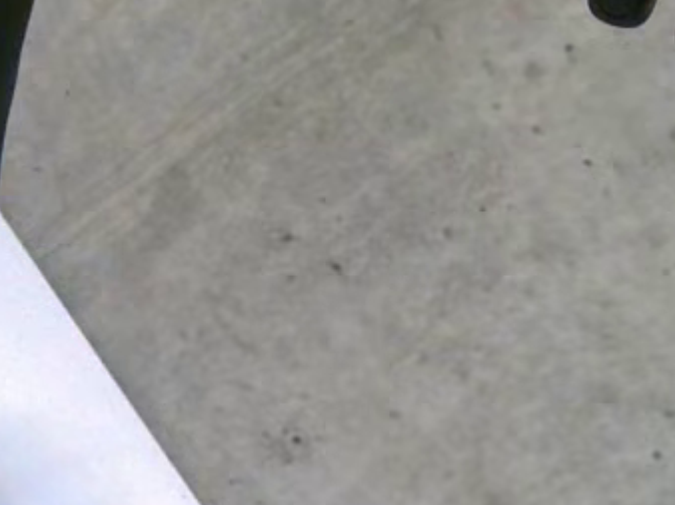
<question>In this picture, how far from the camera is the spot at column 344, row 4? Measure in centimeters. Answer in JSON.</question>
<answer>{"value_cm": 54.0}</answer>
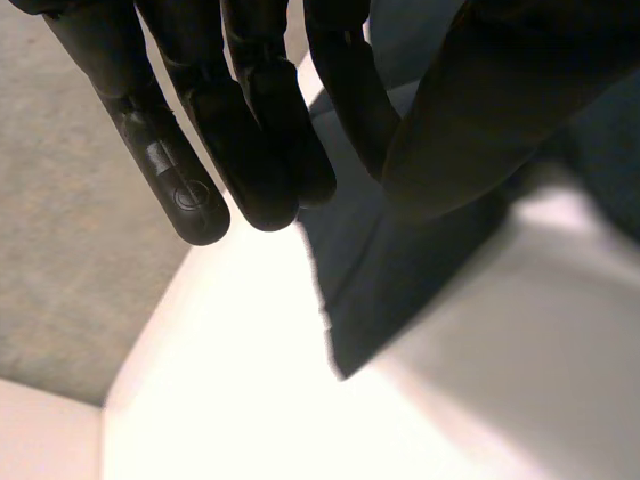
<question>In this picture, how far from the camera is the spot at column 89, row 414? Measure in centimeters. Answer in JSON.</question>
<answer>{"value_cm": 65.9}</answer>
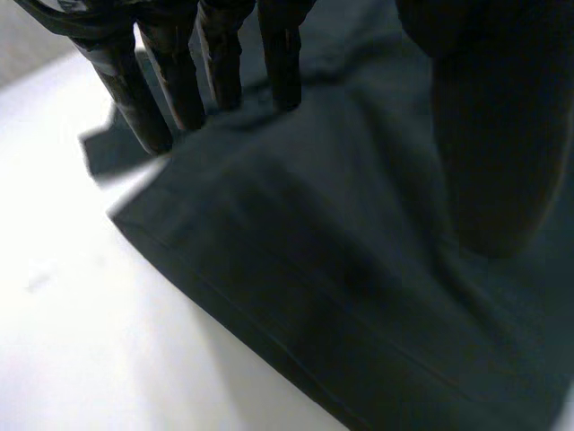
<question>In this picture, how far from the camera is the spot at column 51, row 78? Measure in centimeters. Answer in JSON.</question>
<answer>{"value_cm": 61.5}</answer>
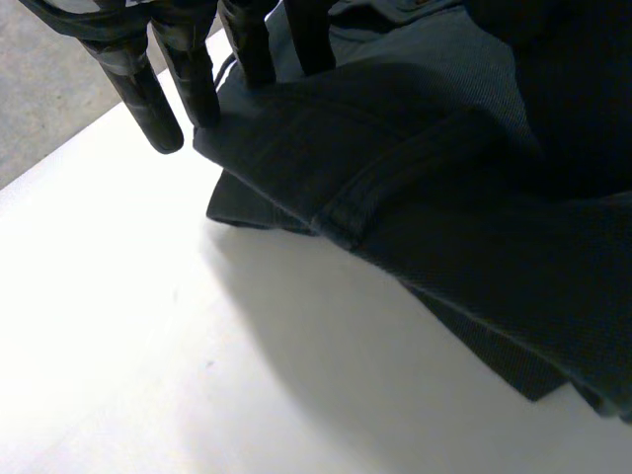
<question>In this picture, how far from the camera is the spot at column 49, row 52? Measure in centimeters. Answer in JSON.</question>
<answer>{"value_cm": 52.1}</answer>
